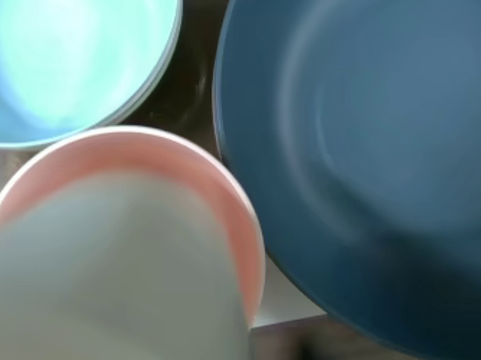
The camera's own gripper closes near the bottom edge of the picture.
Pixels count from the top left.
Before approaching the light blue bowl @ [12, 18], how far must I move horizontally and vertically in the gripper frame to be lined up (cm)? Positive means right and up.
-10.9, 4.7
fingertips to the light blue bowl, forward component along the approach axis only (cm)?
14.8
